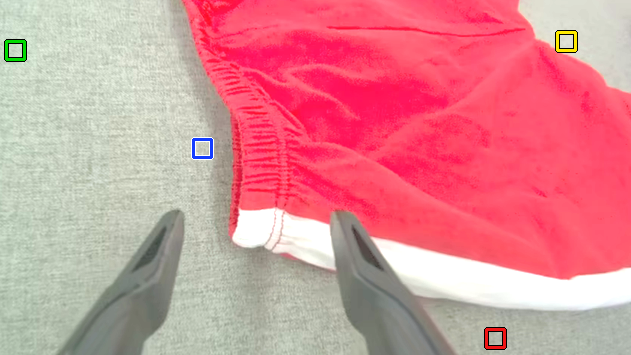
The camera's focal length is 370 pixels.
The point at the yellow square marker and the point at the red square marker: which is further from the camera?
The point at the yellow square marker

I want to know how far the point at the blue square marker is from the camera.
149 millimeters

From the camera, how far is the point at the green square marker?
135 millimeters

